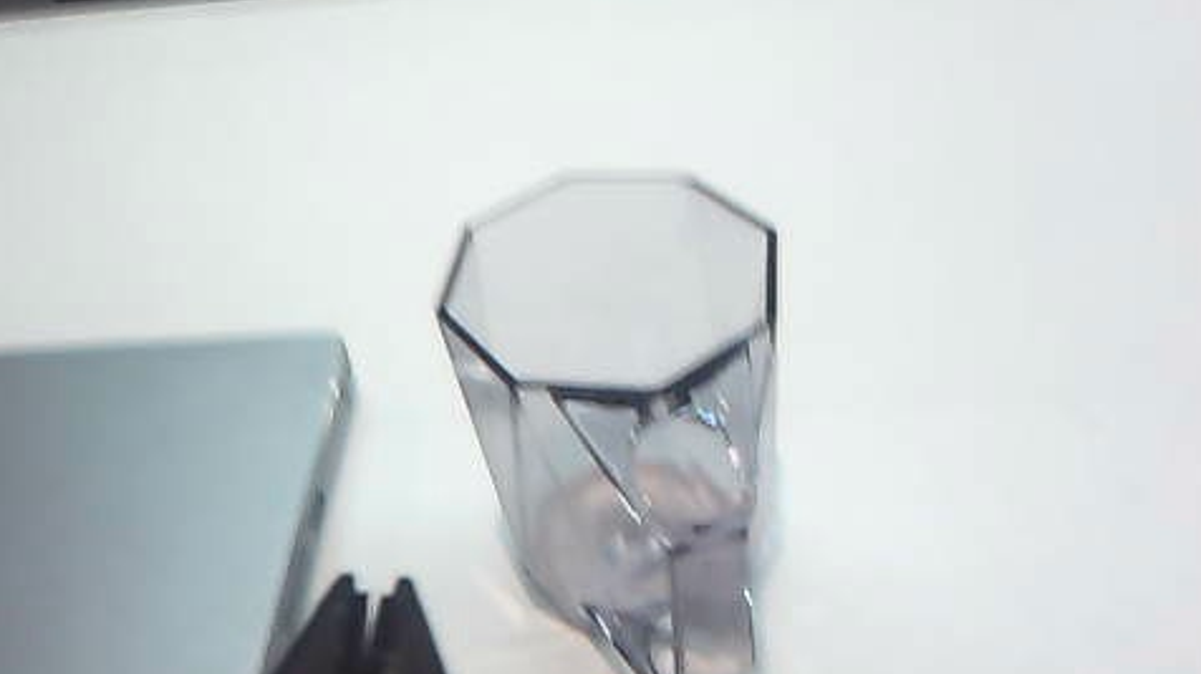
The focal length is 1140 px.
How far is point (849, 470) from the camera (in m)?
0.34
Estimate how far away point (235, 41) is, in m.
0.62
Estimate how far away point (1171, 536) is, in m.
0.30
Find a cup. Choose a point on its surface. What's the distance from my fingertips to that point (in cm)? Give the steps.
Where the fingertips would meet: pixel (376, 625), depth ≈ 9.6 cm
Cup: pixel (626, 422), depth ≈ 23.5 cm
Forward = object depth − fingertip depth = 23.5 − 9.6 = 13.9 cm
Right of the fingertips ≈ 3.8 cm
Down from the fingertips ≈ 1.3 cm
Total distance = √(forward² + right² + down²) = √(13.9² + 3.8² + 1.3²) = 14.5 cm
